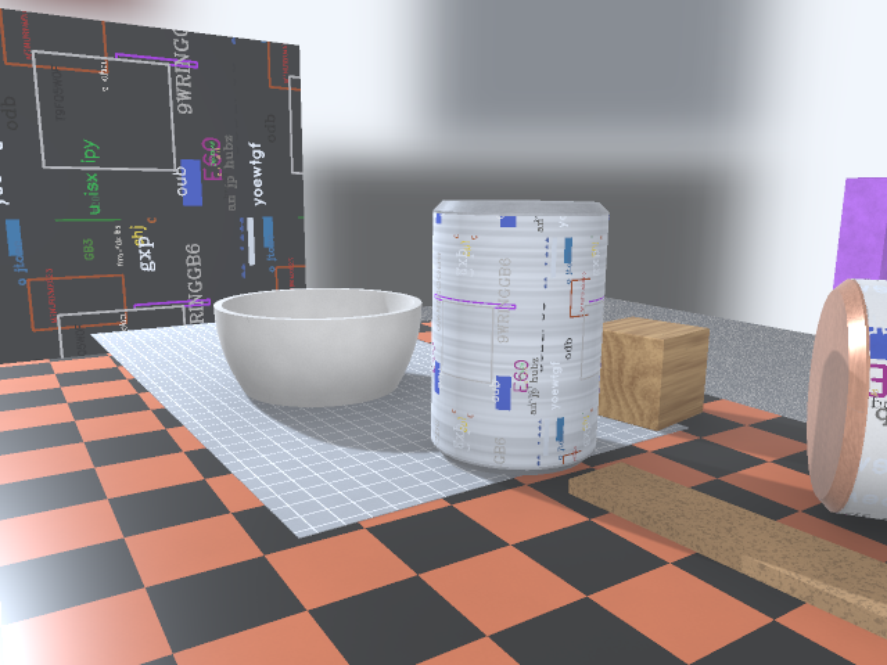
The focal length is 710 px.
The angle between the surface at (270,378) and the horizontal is 69°.
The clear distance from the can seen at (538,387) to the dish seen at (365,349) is 5 centimetres.
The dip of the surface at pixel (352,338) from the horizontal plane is 83°.
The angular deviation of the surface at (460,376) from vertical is 0°.
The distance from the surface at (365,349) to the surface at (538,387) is 12 centimetres.
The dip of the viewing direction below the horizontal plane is 11°.
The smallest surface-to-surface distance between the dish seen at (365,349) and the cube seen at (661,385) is 9 centimetres.
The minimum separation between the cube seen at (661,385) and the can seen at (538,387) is 3 centimetres.
